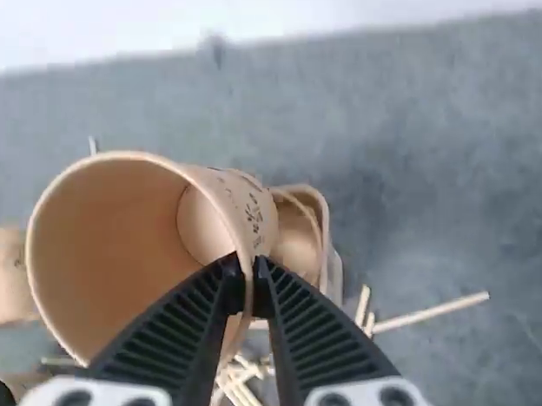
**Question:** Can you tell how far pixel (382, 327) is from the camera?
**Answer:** Around 0.325 m.

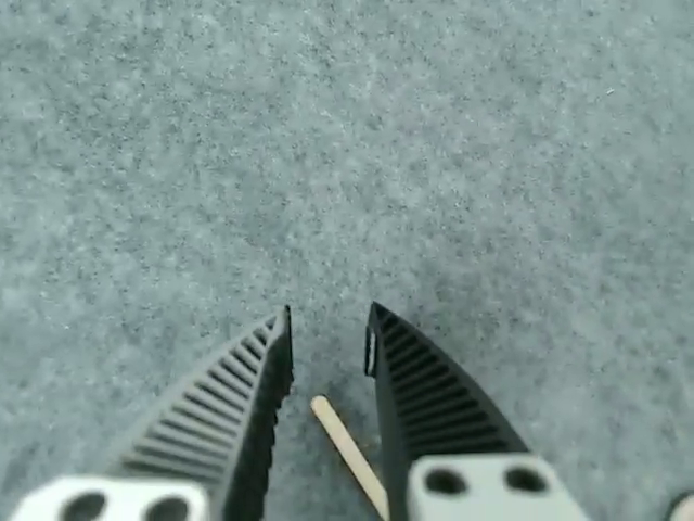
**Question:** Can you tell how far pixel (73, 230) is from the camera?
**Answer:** Around 0.168 m.

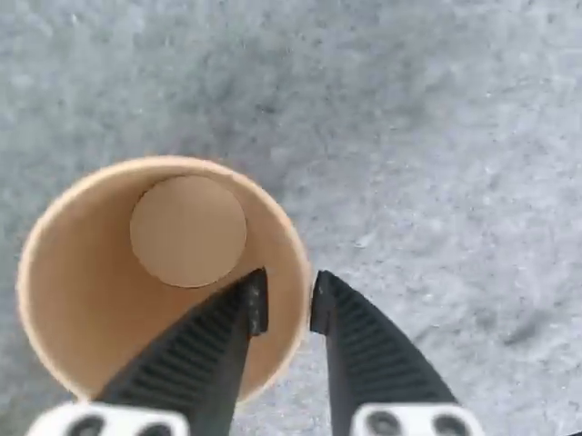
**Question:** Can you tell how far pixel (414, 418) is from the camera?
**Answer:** Around 0.075 m.

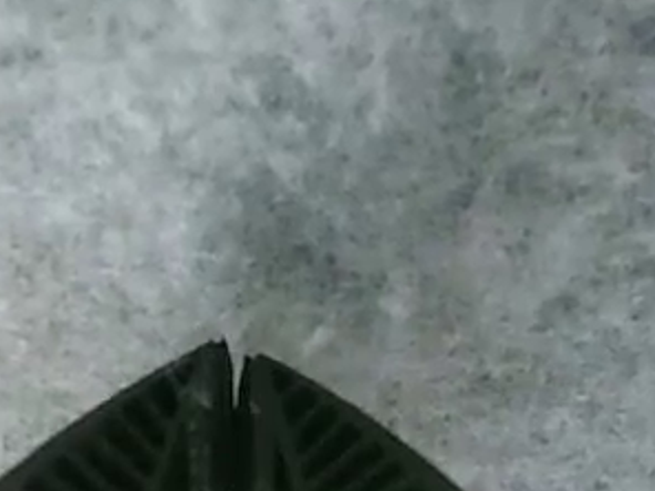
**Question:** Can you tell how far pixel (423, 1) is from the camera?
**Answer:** Around 0.114 m.

